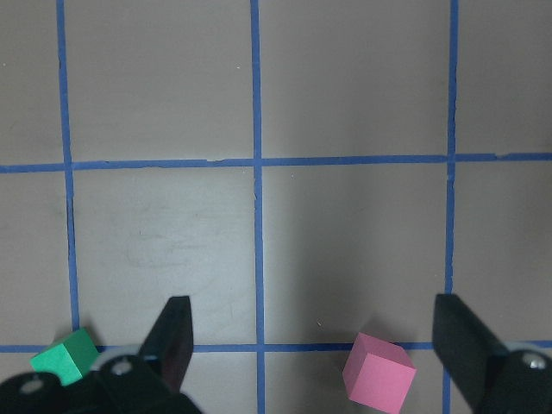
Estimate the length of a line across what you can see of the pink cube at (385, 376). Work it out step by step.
True size ≈ 7.7 cm
Edges: (347, 363), (409, 385)
Size in pixels = √((409 - 347)² + (385 - 363)²) = 66 px
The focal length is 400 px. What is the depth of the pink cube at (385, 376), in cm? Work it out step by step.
Distance = focal length · true size / size in pixels = 400 · 7.7 / 66 = 46.7 cm
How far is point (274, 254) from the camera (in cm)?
51.2
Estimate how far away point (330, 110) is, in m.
0.50
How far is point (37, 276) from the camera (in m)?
0.52
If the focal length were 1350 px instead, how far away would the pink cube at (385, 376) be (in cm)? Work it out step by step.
Distance = focal length · true size / size in pixels = 1350 · 7.7 / 66 = 157.5 cm
